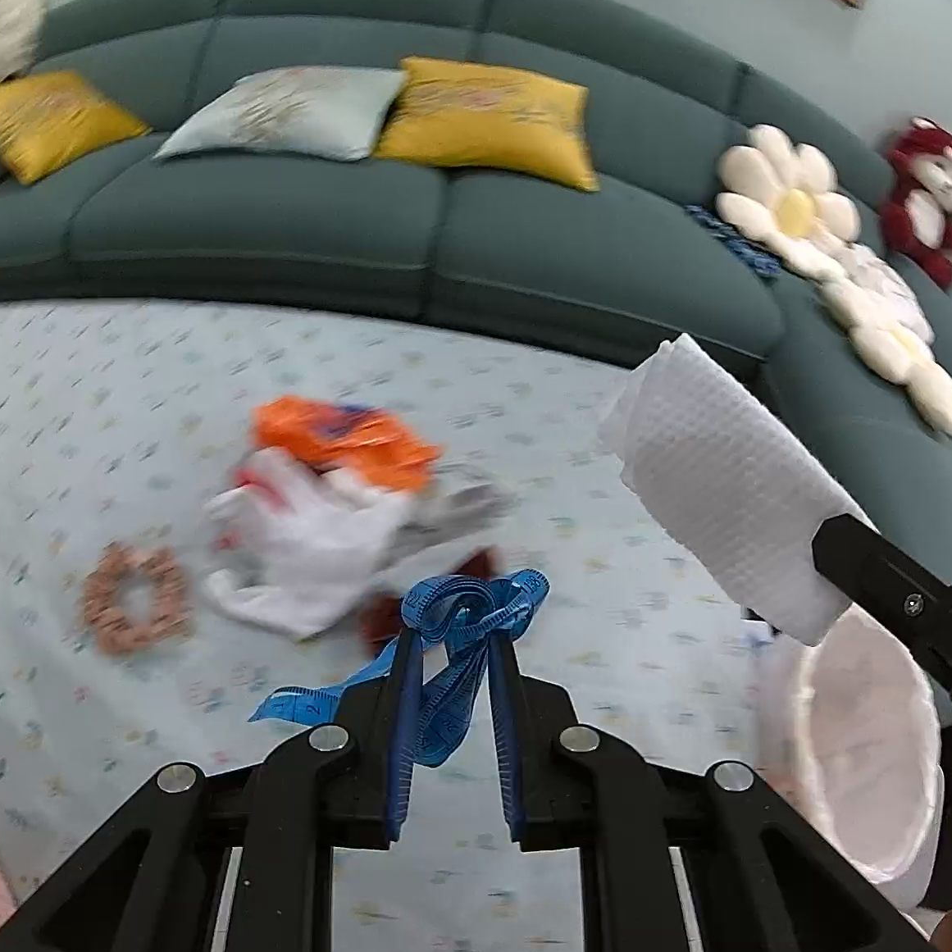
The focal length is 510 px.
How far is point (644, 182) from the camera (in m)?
1.00
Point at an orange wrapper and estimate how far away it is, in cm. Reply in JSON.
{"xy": [346, 436], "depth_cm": 30.7}
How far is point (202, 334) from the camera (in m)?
0.40
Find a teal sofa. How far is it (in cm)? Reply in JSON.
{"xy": [287, 215], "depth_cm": 67.9}
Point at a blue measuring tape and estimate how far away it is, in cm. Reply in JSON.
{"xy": [469, 613], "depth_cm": 12.3}
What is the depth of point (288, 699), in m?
0.14
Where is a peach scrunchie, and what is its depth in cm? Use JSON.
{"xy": [135, 600], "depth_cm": 26.5}
